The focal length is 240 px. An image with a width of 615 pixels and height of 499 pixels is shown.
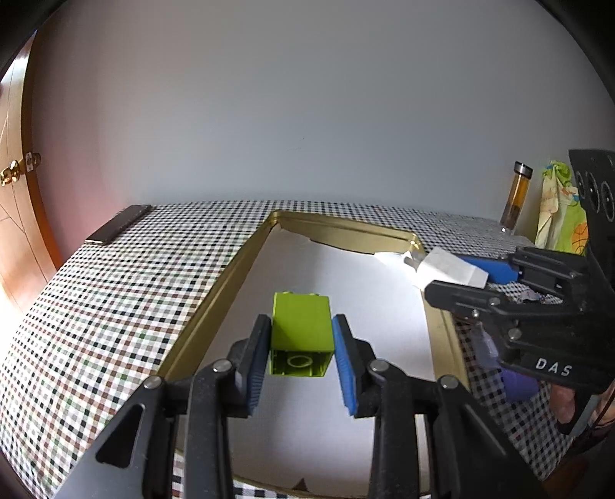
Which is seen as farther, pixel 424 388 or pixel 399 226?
pixel 399 226

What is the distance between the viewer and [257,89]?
0.358 m

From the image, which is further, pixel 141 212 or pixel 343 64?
pixel 141 212

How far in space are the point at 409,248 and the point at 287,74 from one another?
1.263 ft

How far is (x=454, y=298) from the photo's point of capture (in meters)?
0.114

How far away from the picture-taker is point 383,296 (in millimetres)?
244

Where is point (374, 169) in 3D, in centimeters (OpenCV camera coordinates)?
(16.1, -20.1, 46.3)

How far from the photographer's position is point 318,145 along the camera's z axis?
1.416 feet

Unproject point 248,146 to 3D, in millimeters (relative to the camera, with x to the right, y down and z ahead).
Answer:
(-104, -235, 424)

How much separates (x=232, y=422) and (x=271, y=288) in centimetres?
14.1

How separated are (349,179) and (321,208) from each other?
96 millimetres

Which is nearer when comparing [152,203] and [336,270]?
[336,270]

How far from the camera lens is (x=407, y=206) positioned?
0.512 metres

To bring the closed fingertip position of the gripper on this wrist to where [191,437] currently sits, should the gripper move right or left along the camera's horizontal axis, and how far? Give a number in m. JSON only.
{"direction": "left", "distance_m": 0.028}

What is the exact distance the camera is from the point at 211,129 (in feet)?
1.298

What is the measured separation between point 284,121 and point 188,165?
0.223 meters

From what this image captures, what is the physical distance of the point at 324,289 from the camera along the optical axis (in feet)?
0.812

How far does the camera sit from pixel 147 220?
0.381 meters

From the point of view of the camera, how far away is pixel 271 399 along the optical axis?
145 millimetres

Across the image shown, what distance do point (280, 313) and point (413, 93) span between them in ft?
1.702

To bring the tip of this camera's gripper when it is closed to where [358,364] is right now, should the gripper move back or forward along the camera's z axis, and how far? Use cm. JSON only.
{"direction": "back", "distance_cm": 5.2}

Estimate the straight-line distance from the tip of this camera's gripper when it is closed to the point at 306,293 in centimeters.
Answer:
11.1

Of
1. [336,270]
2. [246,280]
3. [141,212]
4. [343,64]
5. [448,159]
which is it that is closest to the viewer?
[246,280]

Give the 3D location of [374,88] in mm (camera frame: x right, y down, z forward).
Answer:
(150, -350, 361)

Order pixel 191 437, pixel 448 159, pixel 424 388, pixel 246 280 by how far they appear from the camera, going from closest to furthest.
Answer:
pixel 191 437 → pixel 424 388 → pixel 246 280 → pixel 448 159

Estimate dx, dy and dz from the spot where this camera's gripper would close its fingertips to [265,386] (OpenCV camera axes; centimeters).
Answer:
(-2.5, 5.6, 2.3)

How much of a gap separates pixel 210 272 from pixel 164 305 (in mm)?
71
